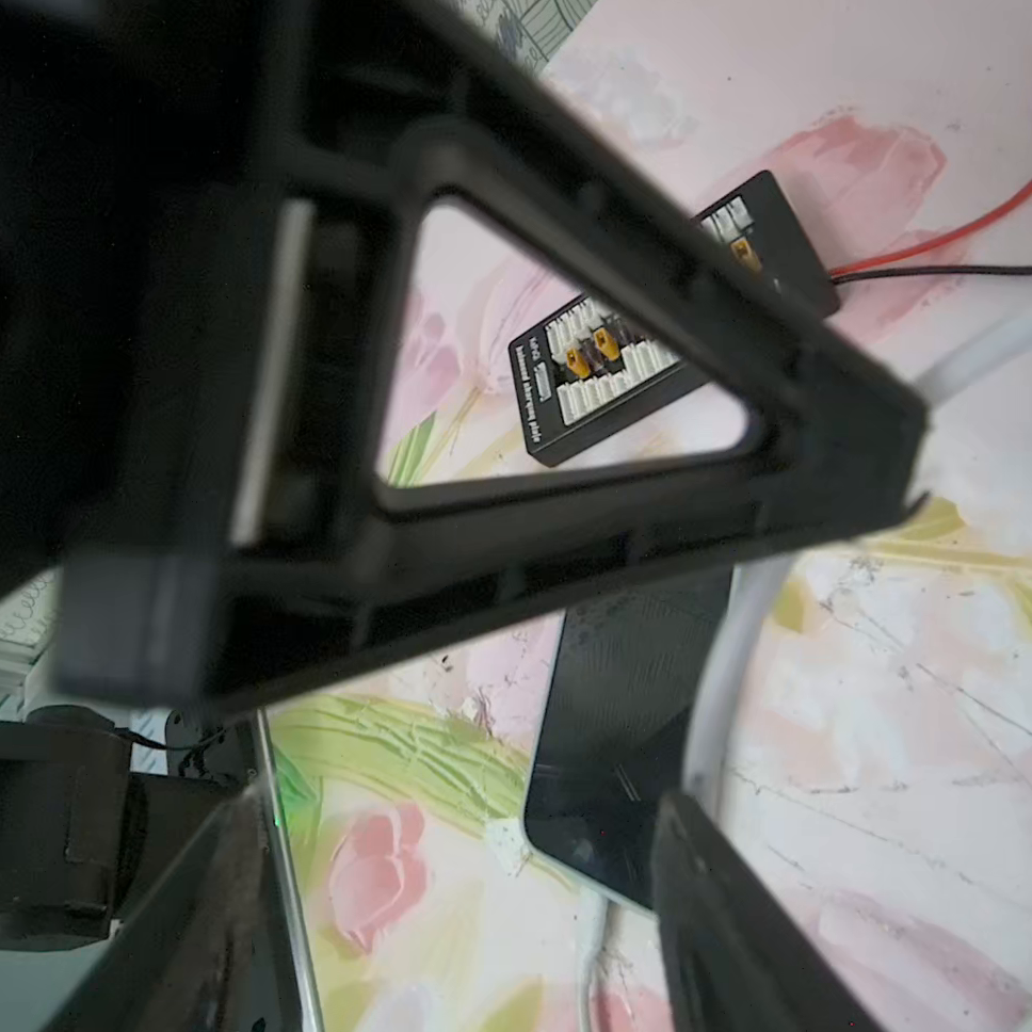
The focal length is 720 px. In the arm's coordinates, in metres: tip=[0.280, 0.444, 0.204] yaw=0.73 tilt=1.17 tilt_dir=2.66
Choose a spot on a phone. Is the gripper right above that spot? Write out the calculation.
Phone: pixel (630, 776)
Spot straight below the gripper: (840, 893)
Gap right in the image ≈ -0.059 m
Gap up in the image ≈ 0.034 m
Image right, in the arm's axes = (cos(yaw), sin(yaw)) = (cos(0.73), sin(0.73)) = (0.745, 0.667)
Image up, in the arm's axes = (-sin(yaw), cos(yaw)) = (-0.667, 0.745)
Move = gap right * image right + gap up * image up = -0.059 * (0.745, 0.667) + 0.034 * (-0.667, 0.745) = (-0.067, -0.014) m
Target = tip + move = (0.280, 0.444) + (-0.067, -0.014) = (0.213, 0.430) m
Length of the move = sqrt((-0.067)^2 + (-0.014)^2) = 0.068 m
Lined up (within 0.02 m)? 0.068 >= 0.02, so no
